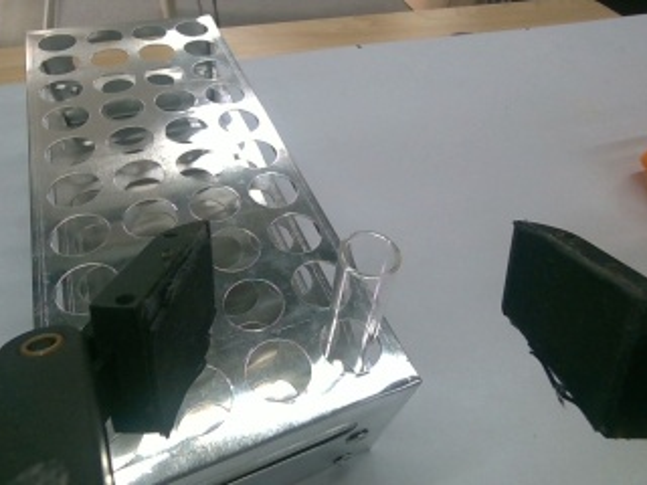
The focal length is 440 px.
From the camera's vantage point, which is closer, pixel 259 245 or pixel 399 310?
pixel 259 245

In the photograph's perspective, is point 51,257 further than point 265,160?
No

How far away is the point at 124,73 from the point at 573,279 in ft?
0.710

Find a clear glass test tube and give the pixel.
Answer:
[362, 304]

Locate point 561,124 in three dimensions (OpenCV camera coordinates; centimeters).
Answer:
(19.2, -9.6, 35.7)

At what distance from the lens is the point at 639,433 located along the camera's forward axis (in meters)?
0.072

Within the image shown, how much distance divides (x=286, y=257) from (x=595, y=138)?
0.314 m

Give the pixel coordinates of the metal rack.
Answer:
(150, 182)

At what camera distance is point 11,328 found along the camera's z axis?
20.2 centimetres

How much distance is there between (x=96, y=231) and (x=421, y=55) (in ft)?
1.154

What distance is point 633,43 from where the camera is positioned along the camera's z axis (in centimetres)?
46.7

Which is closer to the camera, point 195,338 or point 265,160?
point 195,338

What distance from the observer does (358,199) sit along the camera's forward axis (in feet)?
0.919

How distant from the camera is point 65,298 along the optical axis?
0.134 meters

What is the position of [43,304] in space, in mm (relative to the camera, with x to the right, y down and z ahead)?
(-86, 19, 132)

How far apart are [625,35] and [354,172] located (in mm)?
402

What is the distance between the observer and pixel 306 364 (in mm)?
128

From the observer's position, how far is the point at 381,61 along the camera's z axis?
39.4 cm

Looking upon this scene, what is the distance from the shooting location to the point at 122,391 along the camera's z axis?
69 millimetres
